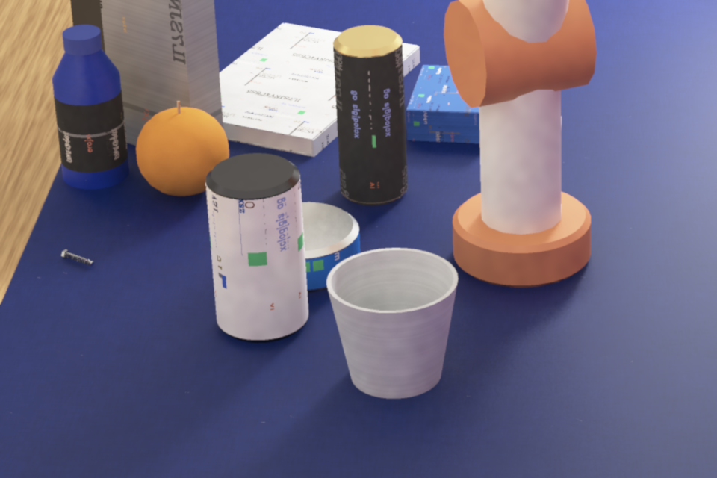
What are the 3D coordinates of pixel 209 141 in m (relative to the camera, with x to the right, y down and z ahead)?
(-0.116, -0.076, 1.947)

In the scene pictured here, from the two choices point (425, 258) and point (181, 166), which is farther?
point (181, 166)

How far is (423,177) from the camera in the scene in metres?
1.991

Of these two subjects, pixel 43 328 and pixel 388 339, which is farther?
pixel 43 328

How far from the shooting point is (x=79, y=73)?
6.417 feet

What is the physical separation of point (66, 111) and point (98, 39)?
63mm

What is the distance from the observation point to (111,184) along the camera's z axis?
2.000m

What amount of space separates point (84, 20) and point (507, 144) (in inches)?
52.35

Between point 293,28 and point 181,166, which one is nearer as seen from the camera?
point 181,166

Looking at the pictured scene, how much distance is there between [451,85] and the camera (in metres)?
2.072

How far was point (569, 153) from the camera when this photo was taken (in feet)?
6.618

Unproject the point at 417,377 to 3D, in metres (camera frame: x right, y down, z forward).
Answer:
(0.040, 0.094, 1.696)

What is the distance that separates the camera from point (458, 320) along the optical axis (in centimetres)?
179.2

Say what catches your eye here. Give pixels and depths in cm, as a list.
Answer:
- bolt (75,258): 189.0 cm
- can (370,115): 191.0 cm

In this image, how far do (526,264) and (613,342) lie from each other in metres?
0.099

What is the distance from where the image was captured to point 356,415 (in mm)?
1687

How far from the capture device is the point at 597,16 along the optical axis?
2.254 metres

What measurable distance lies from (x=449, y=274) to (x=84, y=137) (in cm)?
40.2
